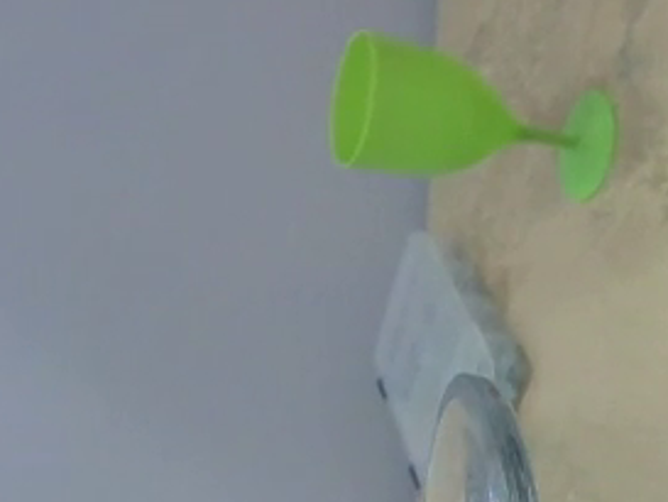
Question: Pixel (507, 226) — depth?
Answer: around 823 mm

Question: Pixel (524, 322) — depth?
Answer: around 776 mm

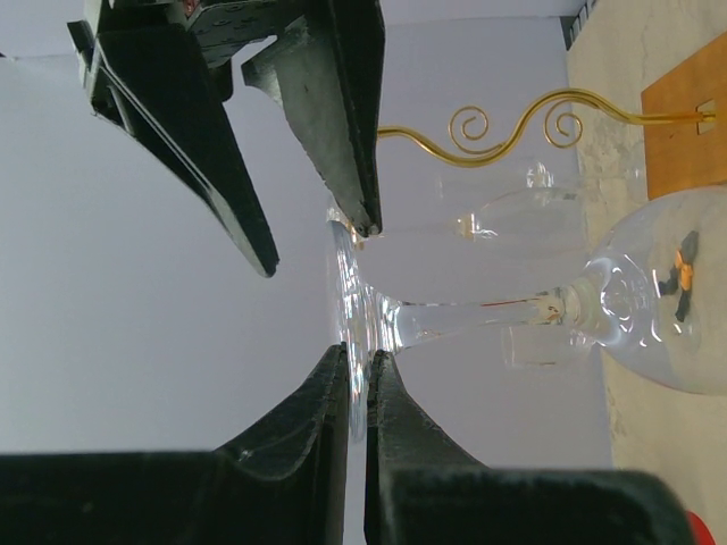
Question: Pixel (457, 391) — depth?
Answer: around 742 mm

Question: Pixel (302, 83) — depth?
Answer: around 178 mm

